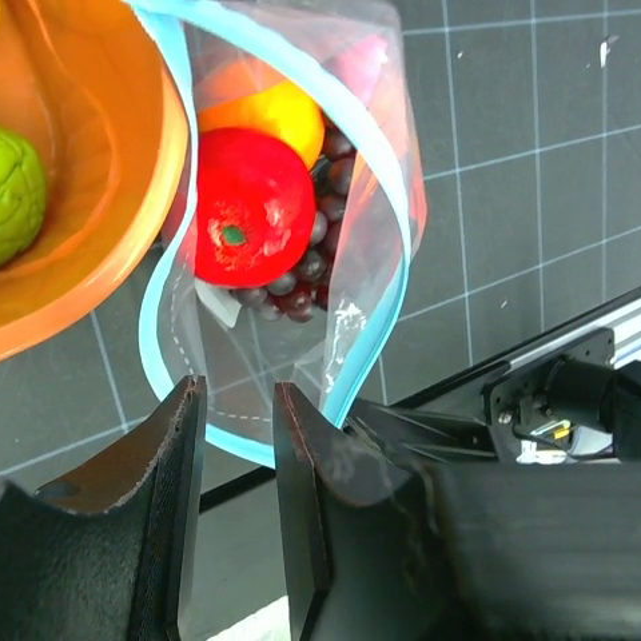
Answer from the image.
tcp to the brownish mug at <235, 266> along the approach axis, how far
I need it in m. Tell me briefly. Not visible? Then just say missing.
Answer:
missing
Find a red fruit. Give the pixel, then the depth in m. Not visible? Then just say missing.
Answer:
<253, 222>, 0.233 metres
